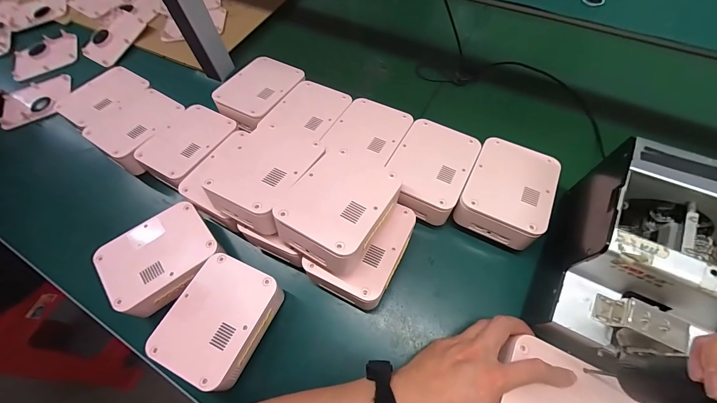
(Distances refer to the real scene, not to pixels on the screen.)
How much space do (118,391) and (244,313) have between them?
1098mm

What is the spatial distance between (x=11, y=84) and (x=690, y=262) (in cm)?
107.3

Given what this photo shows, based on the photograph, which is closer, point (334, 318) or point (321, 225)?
point (321, 225)

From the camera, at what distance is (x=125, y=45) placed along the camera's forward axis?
0.617 m

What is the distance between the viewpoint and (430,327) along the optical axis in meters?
0.372

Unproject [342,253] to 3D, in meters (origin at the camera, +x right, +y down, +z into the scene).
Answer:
(-0.015, 0.049, 0.294)

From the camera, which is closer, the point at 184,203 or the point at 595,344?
the point at 595,344

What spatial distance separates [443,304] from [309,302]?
0.549ft

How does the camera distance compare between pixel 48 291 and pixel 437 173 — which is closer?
pixel 437 173

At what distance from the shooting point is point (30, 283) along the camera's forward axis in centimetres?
79.4

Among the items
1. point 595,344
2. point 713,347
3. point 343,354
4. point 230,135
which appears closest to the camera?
point 713,347

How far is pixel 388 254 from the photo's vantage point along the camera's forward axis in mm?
357

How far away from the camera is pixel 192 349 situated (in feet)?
1.099

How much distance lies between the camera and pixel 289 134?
419mm

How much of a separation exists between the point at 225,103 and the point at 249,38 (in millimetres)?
219

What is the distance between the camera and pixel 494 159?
1.315 ft

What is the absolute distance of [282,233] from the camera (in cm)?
33.9

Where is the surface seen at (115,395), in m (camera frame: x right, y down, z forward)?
(-0.815, 0.651, 1.043)

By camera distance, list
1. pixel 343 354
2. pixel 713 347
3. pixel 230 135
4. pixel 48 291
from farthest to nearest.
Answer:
pixel 48 291, pixel 230 135, pixel 343 354, pixel 713 347

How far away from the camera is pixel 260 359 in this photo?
1.213 feet

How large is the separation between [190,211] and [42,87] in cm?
48.8

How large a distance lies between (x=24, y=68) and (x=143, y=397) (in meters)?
1.077

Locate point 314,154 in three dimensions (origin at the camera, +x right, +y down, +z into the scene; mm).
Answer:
(-52, -57, 375)
